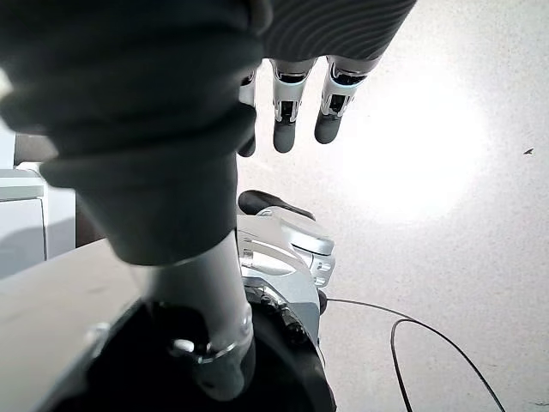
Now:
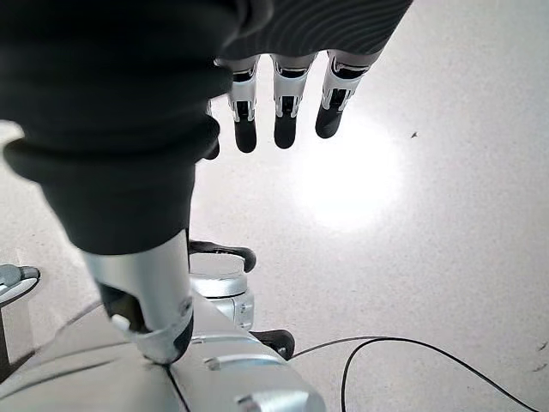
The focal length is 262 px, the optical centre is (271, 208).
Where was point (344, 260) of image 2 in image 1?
[399, 252]
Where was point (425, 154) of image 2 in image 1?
[530, 176]
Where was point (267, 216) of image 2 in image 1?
[339, 188]
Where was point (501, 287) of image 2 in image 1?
[543, 327]
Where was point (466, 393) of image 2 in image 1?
[464, 397]
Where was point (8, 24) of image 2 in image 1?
on the gripper
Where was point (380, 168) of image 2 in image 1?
[474, 176]
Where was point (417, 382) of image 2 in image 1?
[424, 373]
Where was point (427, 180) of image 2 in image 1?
[520, 203]
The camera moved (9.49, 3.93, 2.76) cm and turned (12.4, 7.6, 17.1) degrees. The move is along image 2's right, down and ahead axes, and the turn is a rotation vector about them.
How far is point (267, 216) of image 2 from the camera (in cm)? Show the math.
In image 1: (339, 188)
Lens distortion: small
With the camera's turn undone = (339, 188) rotated by (-12.4, -7.6, -17.1) degrees = (303, 230)
Shift in x = 303 − 267 = 36 px
Pixels from centre = 303 − 271 = 32 px
Depth = (focal length × move right − pixels from centre × move ahead) / shift = (262 × 9.49 − 32 × 2.76) / 36 = (2486.38 − 88.32) / 36 = 2398.06 / 36 = 66.6 cm
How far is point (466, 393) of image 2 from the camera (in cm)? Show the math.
In image 1: (464, 397)
Lens distortion: small
With the camera's turn undone = (464, 397) rotated by (-12.4, -7.6, -17.1) degrees = (498, 401)
Shift in x = 498 − 466 = 32 px
Pixels from centre = 498 − 271 = 227 px
Depth = (focal length × move right − pixels from centre × move ahead) / shift = (262 × 9.49 − 227 × 2.76) / 32 = (2486.38 − 626.52) / 32 = 1859.86 / 32 = 58.1 cm
